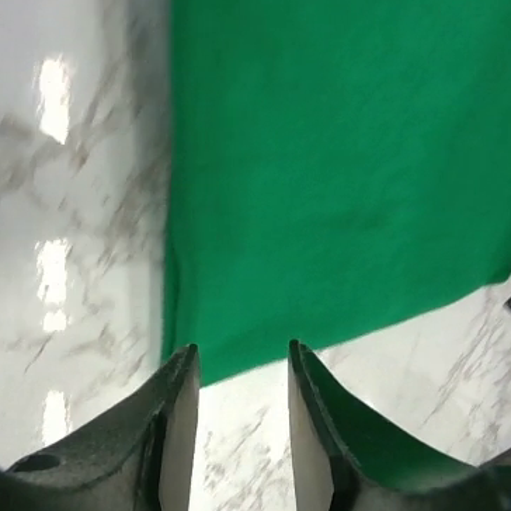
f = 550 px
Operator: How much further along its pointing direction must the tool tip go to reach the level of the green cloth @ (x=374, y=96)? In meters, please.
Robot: 0.10 metres
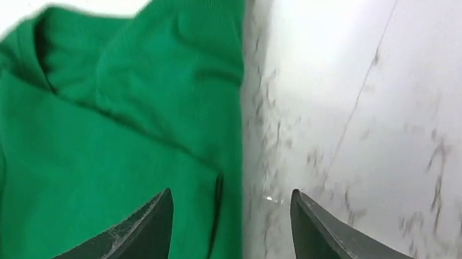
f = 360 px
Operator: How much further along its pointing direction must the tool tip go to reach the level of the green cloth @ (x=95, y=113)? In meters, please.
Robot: 0.06 metres
